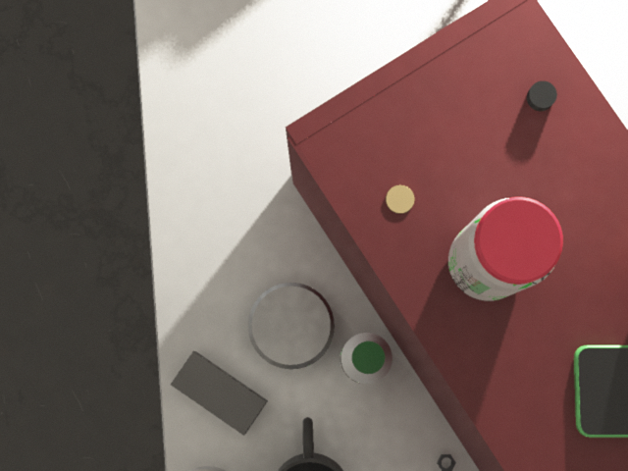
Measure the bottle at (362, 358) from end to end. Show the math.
True size ~ 4.9 cm
Opposite edges: (340, 358), (392, 358)
Apparent size = 392 - 340 = 52 px
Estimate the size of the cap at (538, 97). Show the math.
True size ~ 2.5 cm
Opposite edges: (530, 106), (552, 85)
Apparent size = sqrt((552 - 530)**2 + (106 - 85)**2) = 30 px
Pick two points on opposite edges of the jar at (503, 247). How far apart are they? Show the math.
True size ~ 6.4 cm
Opposite edges: (475, 218), (537, 283)
Apparent size = sqrt((537 - 475)**2 + (283 - 218)**2) = 90 px
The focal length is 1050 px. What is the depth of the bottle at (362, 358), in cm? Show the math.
Distance from the camera = focal length * true size / apparent size = 1050 * 4.9 / 52 = 98.9 cm
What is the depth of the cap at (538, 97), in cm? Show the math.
Distance from the camera = focal length * true size / apparent size = 1050 * 2.5 / 30 = 87.5 cm
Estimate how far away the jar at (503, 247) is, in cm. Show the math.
Distance from the camera = focal length * true size / apparent size = 1050 * 6.4 / 90 = 74.7 cm
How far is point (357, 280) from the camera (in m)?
1.046
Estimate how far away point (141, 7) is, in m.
1.106
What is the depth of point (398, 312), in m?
0.870
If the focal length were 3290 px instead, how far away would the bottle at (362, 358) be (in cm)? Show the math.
Distance from the camera = focal length * true size / apparent size = 3290 * 4.9 / 52 = 310.0 cm
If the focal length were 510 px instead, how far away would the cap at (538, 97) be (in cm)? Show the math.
Distance from the camera = focal length * true size / apparent size = 510 * 2.5 / 30 = 42.5 cm
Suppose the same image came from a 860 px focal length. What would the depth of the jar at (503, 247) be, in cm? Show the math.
Distance from the camera = focal length * true size / apparent size = 860 * 6.4 / 90 = 61.2 cm
